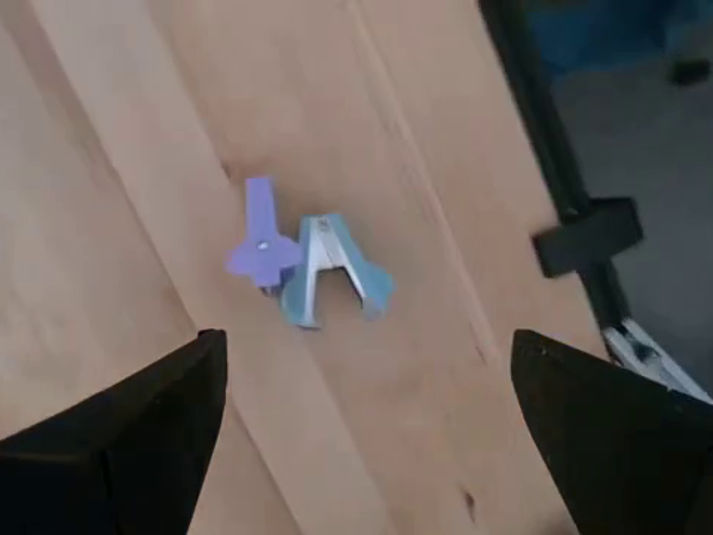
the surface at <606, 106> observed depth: 1100 millimetres
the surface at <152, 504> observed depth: 69 millimetres
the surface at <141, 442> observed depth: 65 millimetres
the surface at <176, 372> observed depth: 80 millimetres
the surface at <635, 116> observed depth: 1116 millimetres
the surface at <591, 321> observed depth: 277 millimetres
